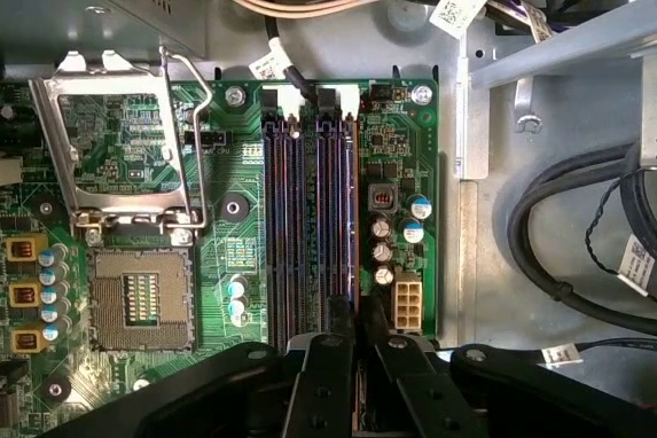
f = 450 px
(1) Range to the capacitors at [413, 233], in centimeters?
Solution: 17.1 centimeters
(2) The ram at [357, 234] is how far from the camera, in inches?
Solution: 6.6 inches
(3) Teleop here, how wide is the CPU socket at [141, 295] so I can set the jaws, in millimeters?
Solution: 40 millimeters
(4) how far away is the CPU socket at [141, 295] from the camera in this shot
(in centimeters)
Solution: 18.1 centimeters
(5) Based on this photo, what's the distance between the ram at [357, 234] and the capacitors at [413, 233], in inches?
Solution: 0.9 inches
